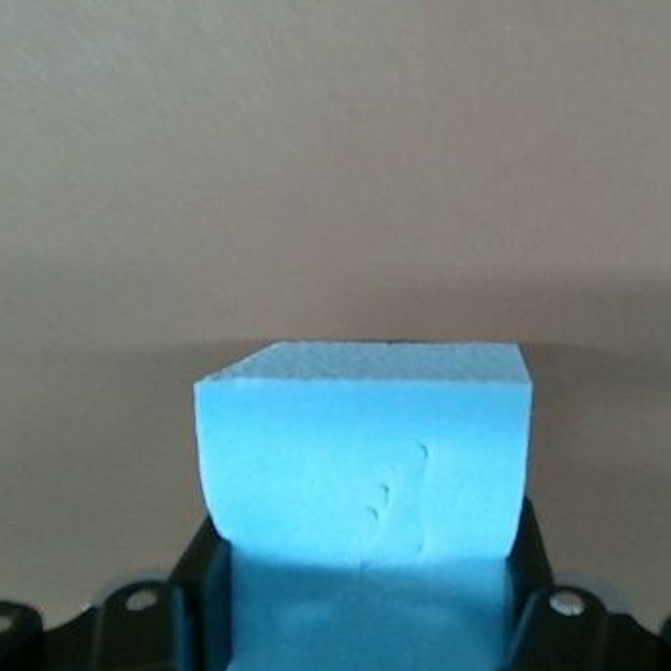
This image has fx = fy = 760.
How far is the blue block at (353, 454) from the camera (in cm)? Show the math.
Real size ≈ 5.7 cm
Edge pixels: (200, 454), (527, 454)
Size in pixels = 527 - 200 = 327 px
Distance = focal length × real size / size in pixels = 760 × 5.7 / 327 = 13.2 cm
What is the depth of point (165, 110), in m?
0.200
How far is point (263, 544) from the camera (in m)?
0.134
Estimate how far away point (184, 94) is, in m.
0.199
